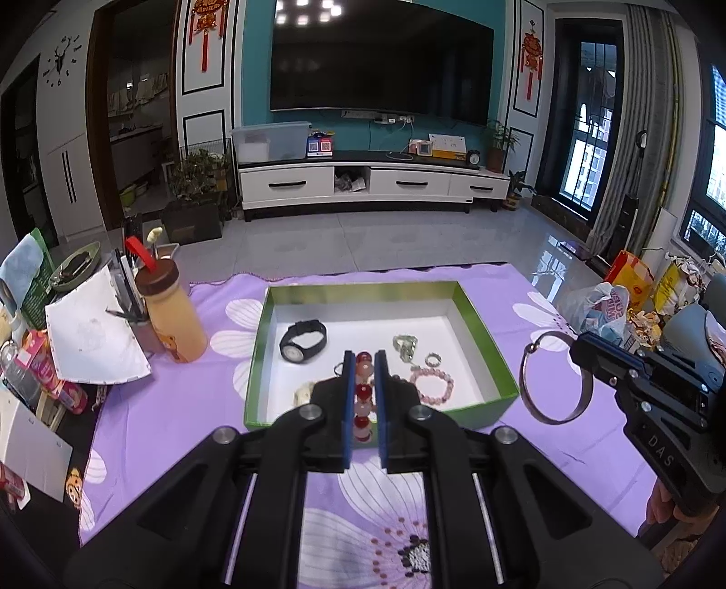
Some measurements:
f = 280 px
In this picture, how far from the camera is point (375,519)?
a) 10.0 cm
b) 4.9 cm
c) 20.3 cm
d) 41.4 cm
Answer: c
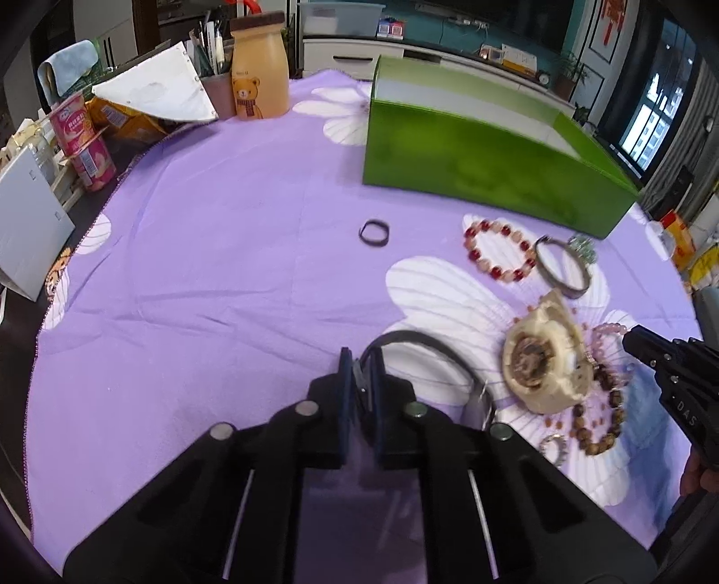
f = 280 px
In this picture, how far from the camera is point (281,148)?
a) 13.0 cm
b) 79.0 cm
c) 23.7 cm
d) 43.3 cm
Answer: c
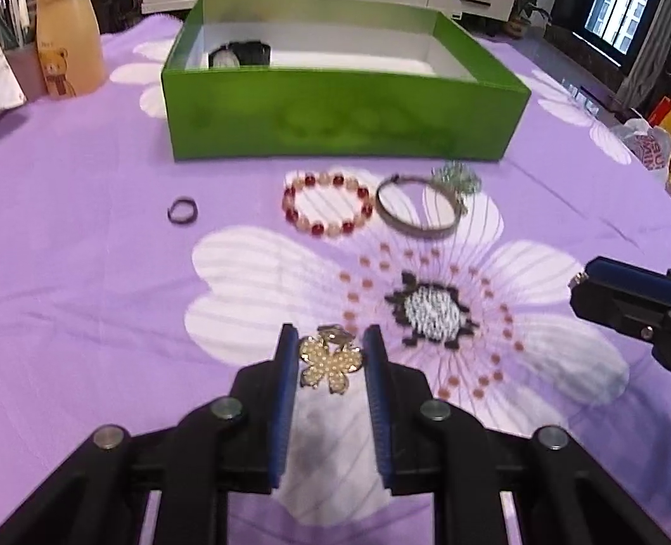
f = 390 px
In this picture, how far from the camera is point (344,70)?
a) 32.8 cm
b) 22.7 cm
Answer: b
